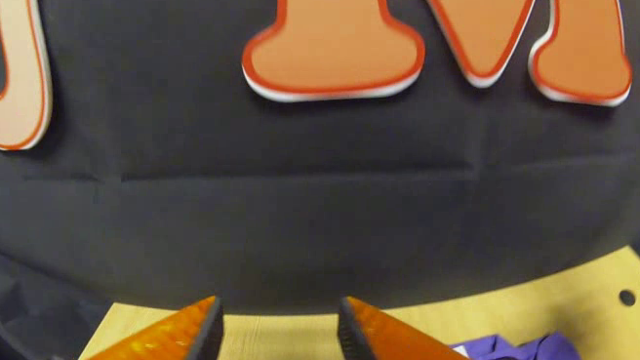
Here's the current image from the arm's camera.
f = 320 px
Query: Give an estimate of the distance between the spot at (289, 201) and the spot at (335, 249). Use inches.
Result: approximately 3.7 in
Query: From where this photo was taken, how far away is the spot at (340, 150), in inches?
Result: approximately 10.8 in
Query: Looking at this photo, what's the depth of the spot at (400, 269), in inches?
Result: approximately 15.1 in
